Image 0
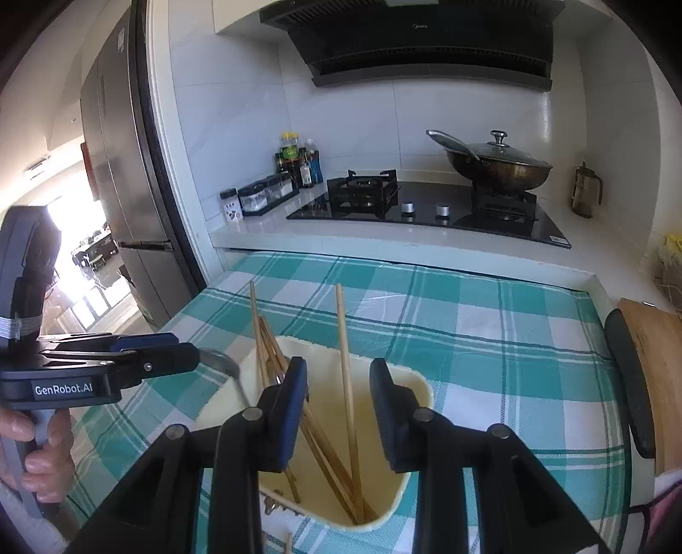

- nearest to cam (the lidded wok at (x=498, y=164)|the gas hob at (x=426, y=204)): lidded wok
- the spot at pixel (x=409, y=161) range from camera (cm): 91
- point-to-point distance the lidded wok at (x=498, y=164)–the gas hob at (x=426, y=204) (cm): 24
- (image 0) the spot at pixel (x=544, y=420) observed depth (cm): 22
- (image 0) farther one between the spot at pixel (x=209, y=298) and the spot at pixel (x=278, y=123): spot at pixel (x=278, y=123)
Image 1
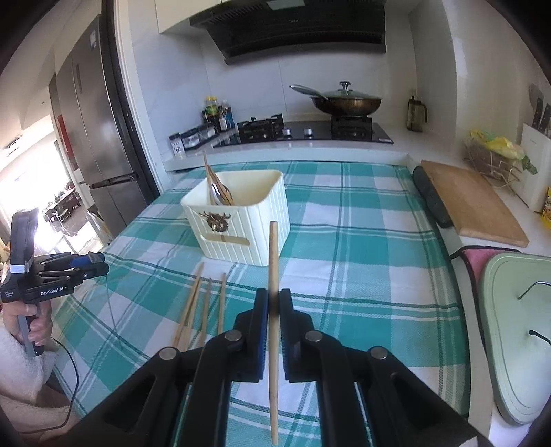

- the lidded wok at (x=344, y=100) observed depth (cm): 65
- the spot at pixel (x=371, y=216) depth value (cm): 42
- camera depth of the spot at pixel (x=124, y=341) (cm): 27
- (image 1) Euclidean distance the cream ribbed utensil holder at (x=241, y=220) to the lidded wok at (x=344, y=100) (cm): 68
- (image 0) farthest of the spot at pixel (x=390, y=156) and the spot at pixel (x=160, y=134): spot at pixel (x=390, y=156)
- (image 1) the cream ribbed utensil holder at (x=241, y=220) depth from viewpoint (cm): 30
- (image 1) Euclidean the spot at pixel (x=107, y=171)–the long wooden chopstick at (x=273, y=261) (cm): 138
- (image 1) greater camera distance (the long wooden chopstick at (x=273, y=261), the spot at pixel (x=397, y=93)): spot at pixel (x=397, y=93)
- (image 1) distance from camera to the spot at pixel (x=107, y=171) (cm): 97
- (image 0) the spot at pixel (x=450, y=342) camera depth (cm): 35
